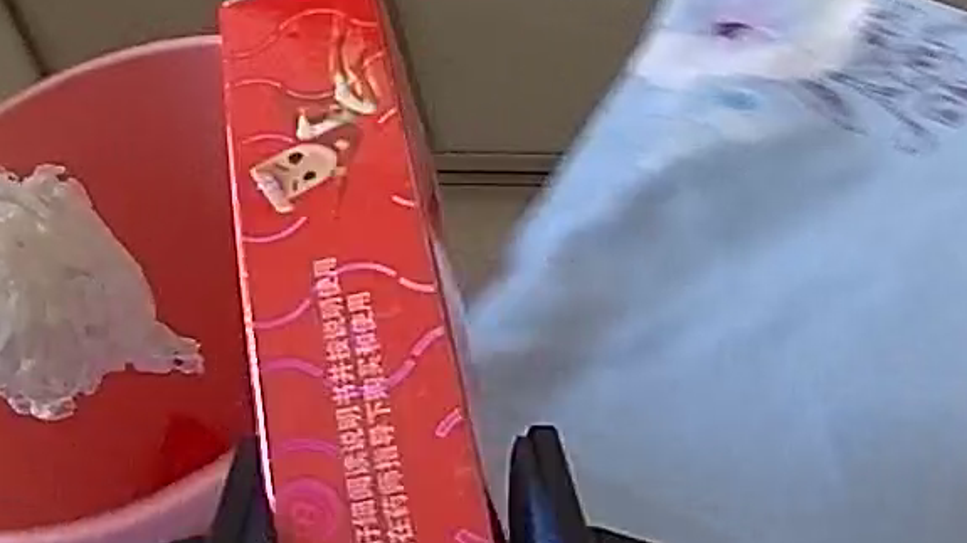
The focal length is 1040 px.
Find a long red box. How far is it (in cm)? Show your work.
Position in the image: (359, 333)
Opposite edges: (275, 527), (486, 484)
Apparent size = √((486 − 275)² + (527 − 484)²) = 215 px
True size ≈ 2.3 cm
Depth = focal length × true size / apparent size = 1040 × 2.3 / 215 = 11.1 cm
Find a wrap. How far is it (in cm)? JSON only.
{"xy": [31, 303], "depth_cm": 16.4}
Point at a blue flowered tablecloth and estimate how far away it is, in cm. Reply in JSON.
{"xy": [897, 300], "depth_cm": 25.5}
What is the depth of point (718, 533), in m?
0.224
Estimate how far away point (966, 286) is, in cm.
25.2
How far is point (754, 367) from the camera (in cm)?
25.3
